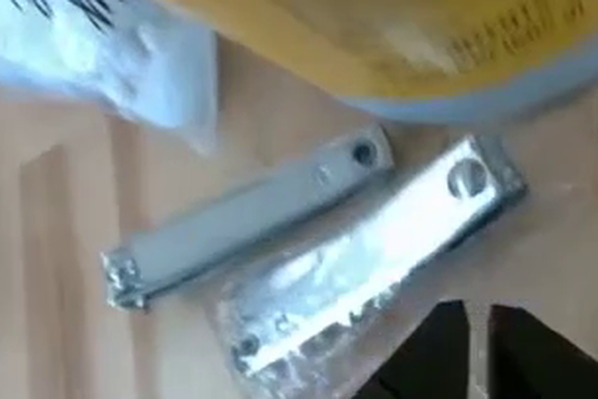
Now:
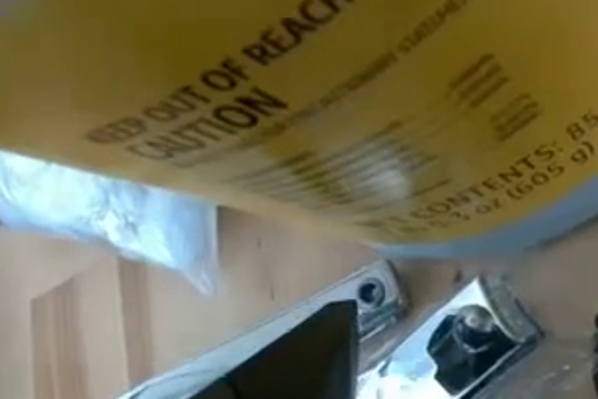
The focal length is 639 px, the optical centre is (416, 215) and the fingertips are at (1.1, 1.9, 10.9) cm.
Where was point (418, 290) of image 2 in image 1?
[408, 153]
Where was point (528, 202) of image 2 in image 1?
[519, 59]
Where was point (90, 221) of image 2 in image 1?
[89, 80]
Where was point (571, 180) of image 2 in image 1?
[559, 41]
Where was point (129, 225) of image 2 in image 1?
[127, 86]
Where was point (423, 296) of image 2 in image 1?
[412, 158]
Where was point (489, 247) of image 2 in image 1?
[476, 111]
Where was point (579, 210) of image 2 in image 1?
[561, 78]
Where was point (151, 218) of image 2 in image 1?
[151, 76]
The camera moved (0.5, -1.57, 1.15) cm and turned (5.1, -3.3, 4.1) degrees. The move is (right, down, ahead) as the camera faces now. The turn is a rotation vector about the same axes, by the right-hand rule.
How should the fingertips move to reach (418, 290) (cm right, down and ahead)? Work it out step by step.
Same point in image 1: (408, 153)
Lens distortion: small
Corrected for the turn = (408, 153) rotated by (-5.1, 3.3, -4.1) degrees = (442, 209)
Parallax in y = 209 - 290 = -81 px
Pixels from centre = 209 - 215 = -6 px
Depth = (focal length * move down - pixels from centre * move ahead) / parallax = (639 * (-1.57) - (-6) * 1.15) / (-81) = (-1003.23 - (-6.9)) / (-81) = -996.33 / (-81) = 12.3 cm
Right of the camera = (x - centre x) * depth / focal length = (418 - 416) * 12.3 / 639 = 0.0 cm
Down from the camera = (y - centre y) * depth / focal length = (290 - 215) * 12.3 / 639 = 1.4 cm
Offset = (right, down, depth) - fingertips = (0.0, 1.4, 12.3) - (1.1, 1.9, 10.9) = (-1.1, -0.5, 1.4) cm
Between the fingers? maybe
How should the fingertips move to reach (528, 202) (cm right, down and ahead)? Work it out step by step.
Same point in image 1: (519, 59)
Lens distortion: small
Corrected for the turn = (519, 59) rotated by (-5.1, 3.3, -4.1) degrees = (546, 109)
Parallax in y = 109 - 202 = -93 px
Pixels from centre = 109 - 215 = -106 px
Depth = (focal length * move down - pixels from centre * move ahead) / parallax = (639 * (-1.57) - (-106) * 1.15) / (-93) = (-1003.23 - (-121.9)) / (-93) = -881.33 / (-93) = 9.5 cm
Right of the camera = (x - centre x) * depth / focal length = (528 - 416) * 9.5 / 639 = 1.7 cm
Down from the camera = (y - centre y) * depth / focal length = (202 - 215) * 9.5 / 639 = -0.2 cm
Offset = (right, down, depth) - fingertips = (1.7, -0.2, 9.5) - (1.1, 1.9, 10.9) = (0.6, -2.1, -1.4) cm
Between the fingers? no
